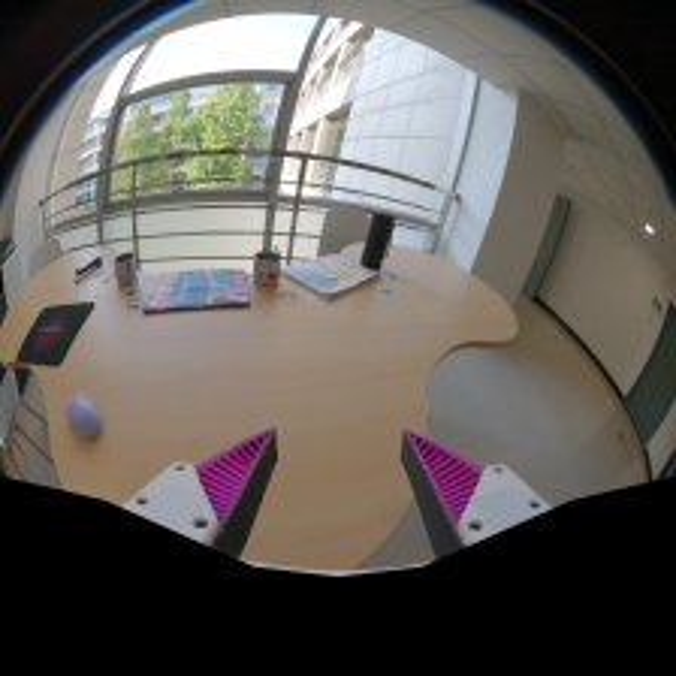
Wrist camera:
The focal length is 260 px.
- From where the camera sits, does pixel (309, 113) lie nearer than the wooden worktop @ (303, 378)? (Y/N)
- N.
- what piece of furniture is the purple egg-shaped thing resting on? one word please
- table
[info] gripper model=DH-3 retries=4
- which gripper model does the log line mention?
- DH-3
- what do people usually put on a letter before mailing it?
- a postage stamp
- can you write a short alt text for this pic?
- open gripper over a wooden table by a window
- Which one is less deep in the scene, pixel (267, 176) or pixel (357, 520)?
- Pixel (357, 520).
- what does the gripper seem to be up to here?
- it's open over a table, maybe about to pick something up.
